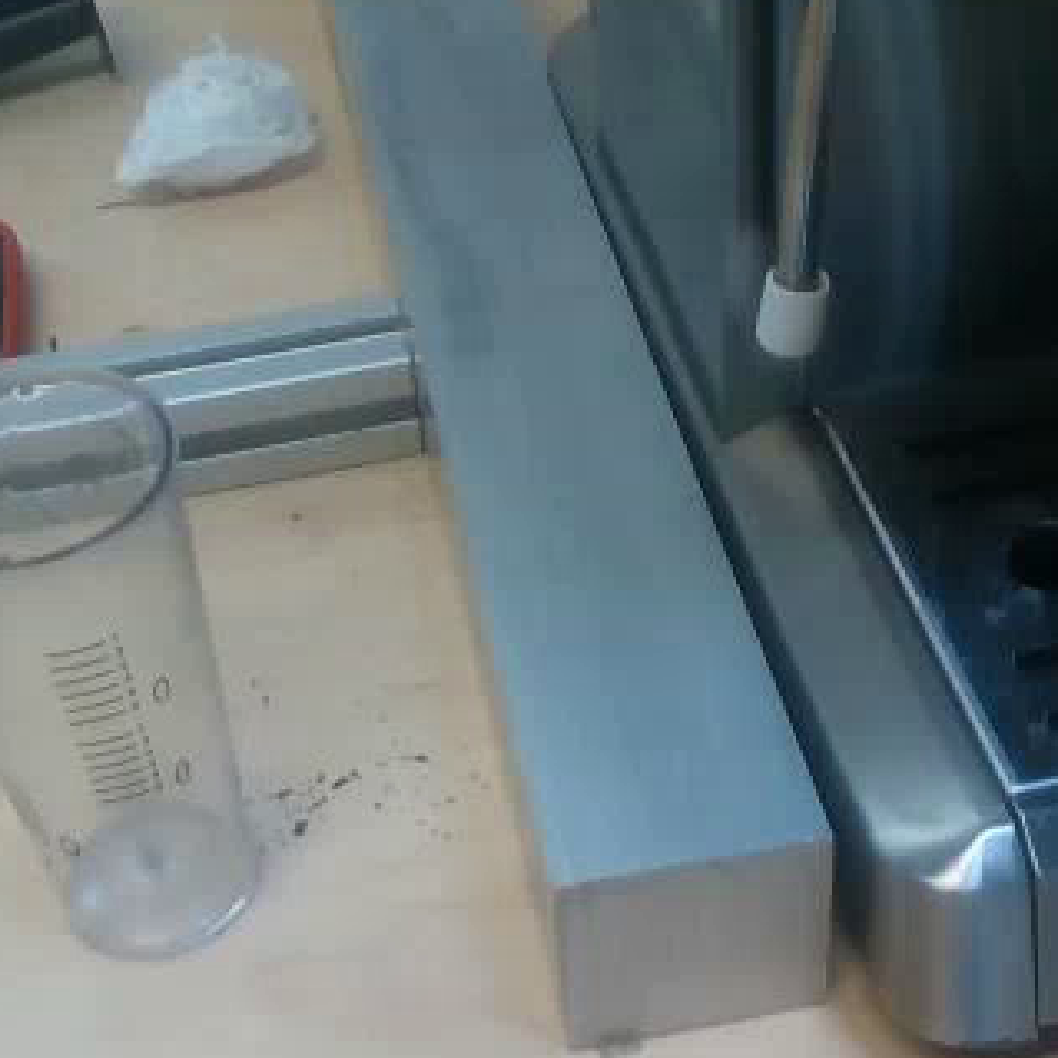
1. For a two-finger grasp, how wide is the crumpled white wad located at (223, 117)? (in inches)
~2.0 in.
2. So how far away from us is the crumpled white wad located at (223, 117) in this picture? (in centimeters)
~58.7 cm.
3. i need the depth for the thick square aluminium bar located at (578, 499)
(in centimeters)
~41.6 cm.
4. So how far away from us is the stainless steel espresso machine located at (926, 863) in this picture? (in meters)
~0.345 m.
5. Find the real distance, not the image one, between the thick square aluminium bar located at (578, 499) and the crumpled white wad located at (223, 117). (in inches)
~9.3 in.
